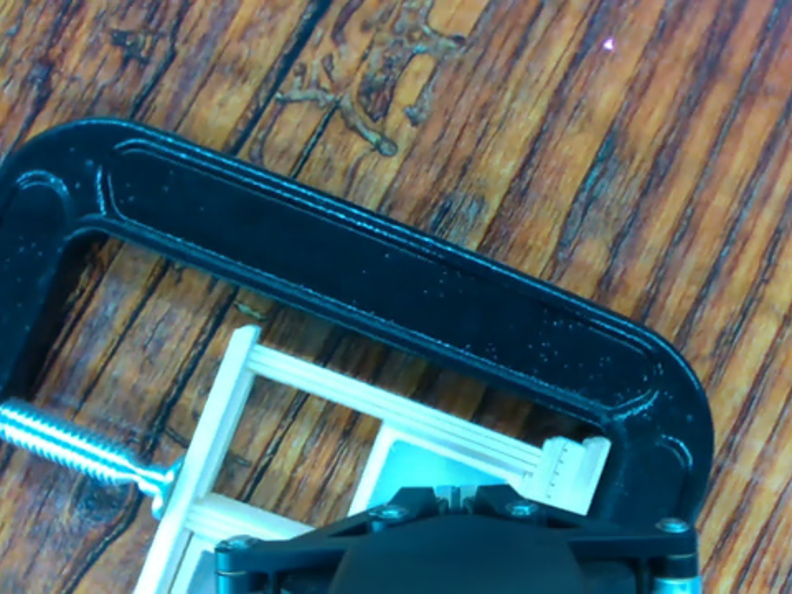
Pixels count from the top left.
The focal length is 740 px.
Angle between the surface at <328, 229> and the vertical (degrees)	89 deg
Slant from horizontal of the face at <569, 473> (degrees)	22 deg
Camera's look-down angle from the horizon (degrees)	87 deg
